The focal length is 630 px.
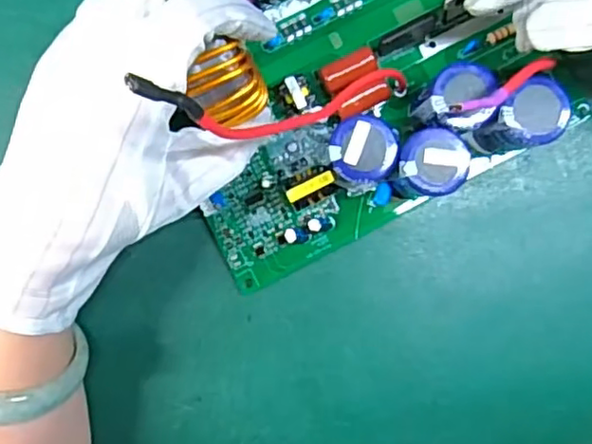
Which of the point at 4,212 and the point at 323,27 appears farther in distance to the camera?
the point at 323,27

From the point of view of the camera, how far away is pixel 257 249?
321mm

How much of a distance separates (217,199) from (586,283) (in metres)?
0.19

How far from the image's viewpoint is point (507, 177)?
32.5 centimetres

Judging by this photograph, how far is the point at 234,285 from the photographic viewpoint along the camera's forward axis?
0.32 metres

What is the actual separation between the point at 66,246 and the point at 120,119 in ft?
0.18

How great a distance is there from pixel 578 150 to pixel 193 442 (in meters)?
0.25

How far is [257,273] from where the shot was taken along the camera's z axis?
0.32 m

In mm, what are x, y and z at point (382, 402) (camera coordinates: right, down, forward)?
(44, 90, 328)

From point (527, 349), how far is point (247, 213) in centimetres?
15.9

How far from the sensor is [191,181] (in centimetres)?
27.0

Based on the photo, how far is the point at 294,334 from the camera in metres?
0.33

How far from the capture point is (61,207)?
24.6 cm

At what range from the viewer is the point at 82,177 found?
244mm

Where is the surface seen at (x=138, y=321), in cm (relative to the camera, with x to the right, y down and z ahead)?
(-8.0, 4.9, 32.4)

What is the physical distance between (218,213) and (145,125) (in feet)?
0.30

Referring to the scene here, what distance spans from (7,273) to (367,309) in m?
0.17

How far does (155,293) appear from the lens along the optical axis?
12.77 inches

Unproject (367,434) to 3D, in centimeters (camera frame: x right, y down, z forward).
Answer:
(3.6, 10.7, 33.0)
